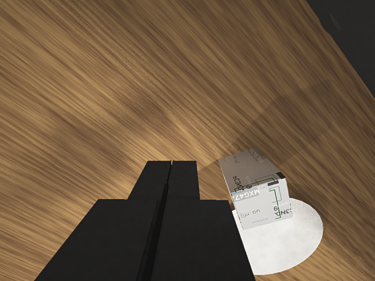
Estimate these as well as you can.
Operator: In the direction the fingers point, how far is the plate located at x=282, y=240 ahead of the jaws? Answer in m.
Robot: 0.173 meters
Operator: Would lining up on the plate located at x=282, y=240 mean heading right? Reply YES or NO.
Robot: YES
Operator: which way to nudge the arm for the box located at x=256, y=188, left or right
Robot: right
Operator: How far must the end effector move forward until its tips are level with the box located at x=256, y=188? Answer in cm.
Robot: 7.8 centimeters
